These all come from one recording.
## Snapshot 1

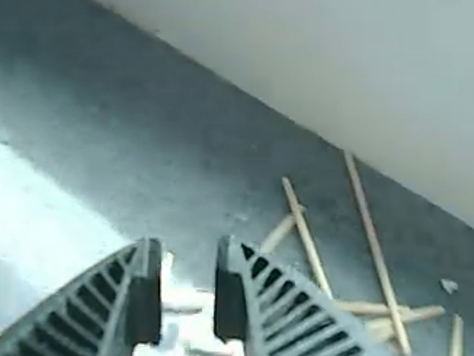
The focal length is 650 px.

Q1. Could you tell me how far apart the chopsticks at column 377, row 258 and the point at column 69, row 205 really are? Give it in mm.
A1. approx. 229 millimeters

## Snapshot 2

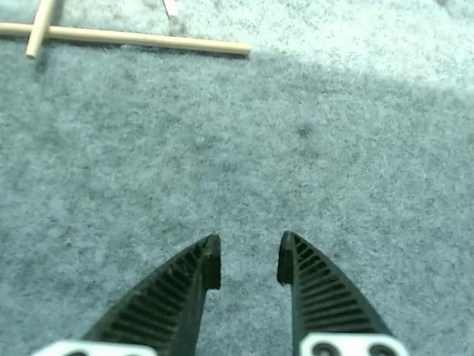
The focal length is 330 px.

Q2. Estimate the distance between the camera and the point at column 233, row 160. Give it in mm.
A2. approx. 175 millimeters

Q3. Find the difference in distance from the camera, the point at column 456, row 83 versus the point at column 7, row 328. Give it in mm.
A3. approx. 83 millimeters

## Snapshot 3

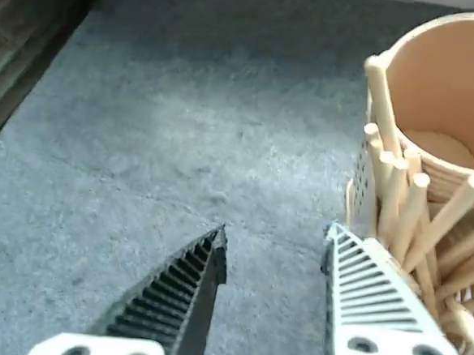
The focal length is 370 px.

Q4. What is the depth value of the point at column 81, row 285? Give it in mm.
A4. approx. 324 millimeters

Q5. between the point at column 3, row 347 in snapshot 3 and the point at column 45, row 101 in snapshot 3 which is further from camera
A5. the point at column 45, row 101 in snapshot 3

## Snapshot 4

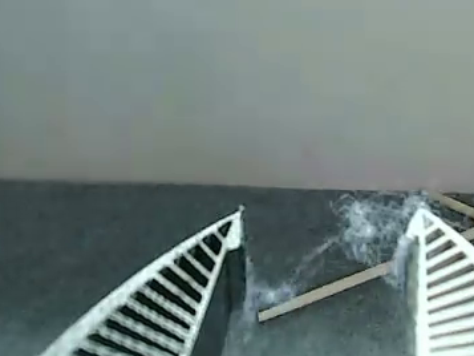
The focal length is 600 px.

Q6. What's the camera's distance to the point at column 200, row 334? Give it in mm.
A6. approx. 103 millimeters

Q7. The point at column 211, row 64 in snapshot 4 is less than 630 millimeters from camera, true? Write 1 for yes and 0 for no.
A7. 1

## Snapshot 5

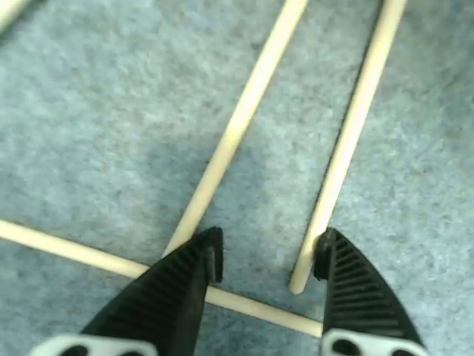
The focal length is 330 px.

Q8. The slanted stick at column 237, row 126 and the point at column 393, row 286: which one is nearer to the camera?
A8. the slanted stick at column 237, row 126

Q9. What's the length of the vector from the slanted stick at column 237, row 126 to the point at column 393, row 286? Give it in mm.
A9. approx. 96 millimeters

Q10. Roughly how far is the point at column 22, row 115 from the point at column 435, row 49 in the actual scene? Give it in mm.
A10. approx. 145 millimeters

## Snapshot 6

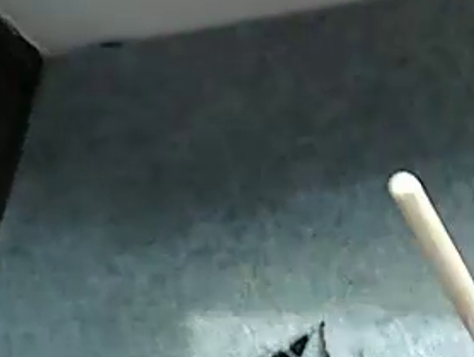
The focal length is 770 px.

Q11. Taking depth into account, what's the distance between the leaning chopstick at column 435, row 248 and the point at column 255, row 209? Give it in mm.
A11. approx. 296 millimeters

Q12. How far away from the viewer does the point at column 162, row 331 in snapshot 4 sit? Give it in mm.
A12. approx. 101 millimeters

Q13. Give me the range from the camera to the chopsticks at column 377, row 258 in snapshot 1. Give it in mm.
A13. approx. 490 millimeters

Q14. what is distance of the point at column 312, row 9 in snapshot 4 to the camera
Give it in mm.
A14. approx. 310 millimeters

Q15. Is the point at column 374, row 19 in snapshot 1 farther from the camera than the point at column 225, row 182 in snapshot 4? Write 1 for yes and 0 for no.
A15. 1

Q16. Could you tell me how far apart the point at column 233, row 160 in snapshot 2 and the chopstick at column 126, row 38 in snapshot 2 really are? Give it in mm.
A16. approx. 88 millimeters

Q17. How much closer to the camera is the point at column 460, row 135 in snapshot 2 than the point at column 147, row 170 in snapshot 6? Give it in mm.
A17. 289 millimeters

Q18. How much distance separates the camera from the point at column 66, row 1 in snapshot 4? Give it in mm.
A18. approx. 342 millimeters

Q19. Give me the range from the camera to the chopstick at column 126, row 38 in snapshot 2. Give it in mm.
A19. approx. 181 millimeters

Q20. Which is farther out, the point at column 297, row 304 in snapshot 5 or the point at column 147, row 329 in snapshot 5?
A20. the point at column 297, row 304 in snapshot 5

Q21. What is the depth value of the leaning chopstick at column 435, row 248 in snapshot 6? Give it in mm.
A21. approx. 145 millimeters

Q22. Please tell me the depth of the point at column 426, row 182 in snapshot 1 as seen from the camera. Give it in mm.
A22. approx. 538 millimeters

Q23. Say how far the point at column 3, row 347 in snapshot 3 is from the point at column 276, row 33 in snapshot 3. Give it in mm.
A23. approx. 398 millimeters

